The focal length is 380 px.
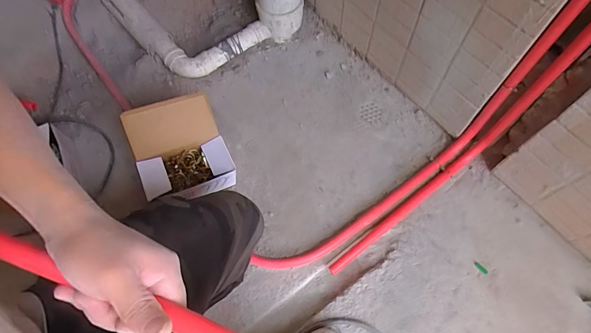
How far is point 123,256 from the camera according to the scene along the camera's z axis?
0.293m

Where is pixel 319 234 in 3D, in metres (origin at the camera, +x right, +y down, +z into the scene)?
(0.052, 0.143, 0.811)

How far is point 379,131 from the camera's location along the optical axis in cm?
91.5

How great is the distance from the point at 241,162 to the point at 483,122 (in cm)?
52.9

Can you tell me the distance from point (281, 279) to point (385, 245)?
0.230 m

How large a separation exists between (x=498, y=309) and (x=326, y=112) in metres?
0.552

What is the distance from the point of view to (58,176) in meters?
0.320

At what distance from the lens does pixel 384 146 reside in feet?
2.936

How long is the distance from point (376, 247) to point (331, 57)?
492mm

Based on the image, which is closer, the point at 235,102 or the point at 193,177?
the point at 193,177

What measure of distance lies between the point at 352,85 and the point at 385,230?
372 mm

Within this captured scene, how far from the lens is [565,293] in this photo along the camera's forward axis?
29.43 inches

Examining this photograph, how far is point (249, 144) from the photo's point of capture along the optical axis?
894 millimetres

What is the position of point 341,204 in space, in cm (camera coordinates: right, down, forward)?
(10.0, 8.3, 83.9)

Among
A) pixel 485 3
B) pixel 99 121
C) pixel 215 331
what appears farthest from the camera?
pixel 99 121

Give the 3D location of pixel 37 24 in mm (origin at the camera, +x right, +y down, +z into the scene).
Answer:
(-664, -366, 989)

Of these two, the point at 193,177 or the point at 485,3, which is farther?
the point at 193,177

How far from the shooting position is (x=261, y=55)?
98.3 centimetres

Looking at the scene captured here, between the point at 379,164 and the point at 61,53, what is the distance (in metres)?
0.819

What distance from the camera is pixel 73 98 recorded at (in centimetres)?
93.8

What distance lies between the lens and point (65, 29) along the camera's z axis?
0.958 m

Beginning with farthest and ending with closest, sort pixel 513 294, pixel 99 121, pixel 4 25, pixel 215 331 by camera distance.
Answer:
pixel 4 25, pixel 99 121, pixel 513 294, pixel 215 331
